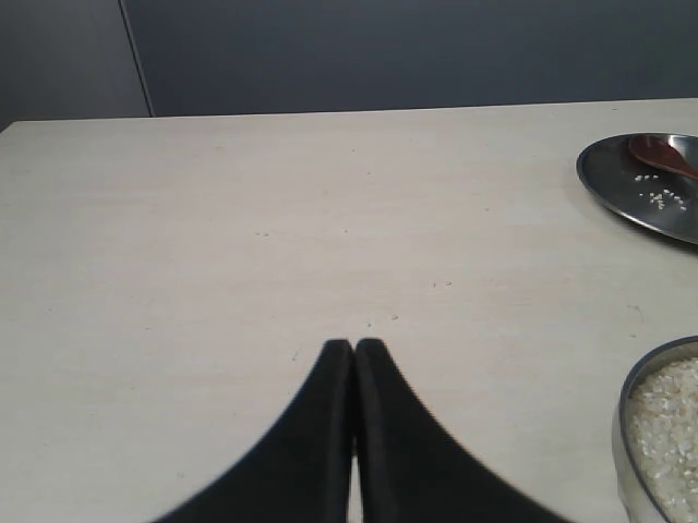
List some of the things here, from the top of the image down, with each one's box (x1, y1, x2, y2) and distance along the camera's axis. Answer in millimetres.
- black plate: [577, 133, 698, 244], 476 mm
- dark red spoon: [628, 134, 698, 181], 532 mm
- metal bowl of rice: [612, 336, 698, 523], 234 mm

